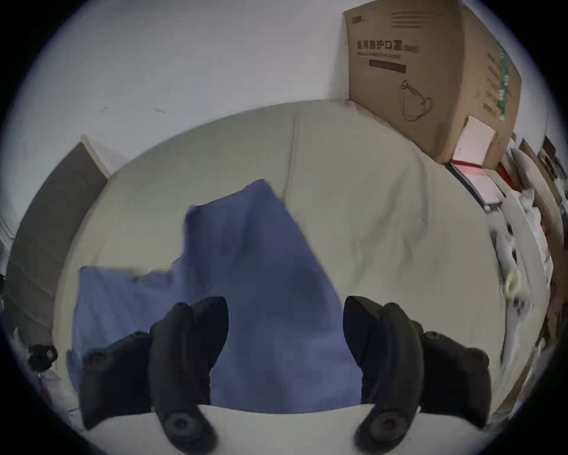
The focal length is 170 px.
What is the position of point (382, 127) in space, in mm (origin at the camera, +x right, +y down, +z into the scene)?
(304, -306, 399)

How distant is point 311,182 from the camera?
0.278 metres

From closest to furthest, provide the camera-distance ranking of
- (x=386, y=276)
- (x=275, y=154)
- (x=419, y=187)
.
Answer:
(x=386, y=276)
(x=419, y=187)
(x=275, y=154)

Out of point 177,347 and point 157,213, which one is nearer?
point 177,347

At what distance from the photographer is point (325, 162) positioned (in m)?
0.307

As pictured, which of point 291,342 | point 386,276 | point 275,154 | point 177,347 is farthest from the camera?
point 275,154

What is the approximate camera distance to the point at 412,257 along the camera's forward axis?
0.176m

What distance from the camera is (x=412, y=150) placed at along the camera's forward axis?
12.51 inches

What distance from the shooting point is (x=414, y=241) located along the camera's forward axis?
18.7cm

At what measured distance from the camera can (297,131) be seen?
40.9cm

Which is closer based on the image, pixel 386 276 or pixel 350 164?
pixel 386 276

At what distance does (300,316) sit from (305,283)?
3.7cm

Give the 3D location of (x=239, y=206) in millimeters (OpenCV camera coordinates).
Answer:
(-69, -33, 254)

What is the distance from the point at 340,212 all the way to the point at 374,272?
97mm

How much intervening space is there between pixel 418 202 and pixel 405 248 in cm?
10.4

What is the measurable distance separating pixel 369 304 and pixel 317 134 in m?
0.418

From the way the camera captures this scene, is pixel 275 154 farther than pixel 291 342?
Yes

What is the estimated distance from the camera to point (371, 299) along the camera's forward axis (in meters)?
0.159

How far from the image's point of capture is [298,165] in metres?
0.312

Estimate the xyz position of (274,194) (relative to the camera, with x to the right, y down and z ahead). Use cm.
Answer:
(-1.5, -5.4, 26.7)

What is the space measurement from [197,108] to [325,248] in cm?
83.7

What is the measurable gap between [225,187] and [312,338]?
0.283 m

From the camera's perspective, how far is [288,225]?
0.226 meters
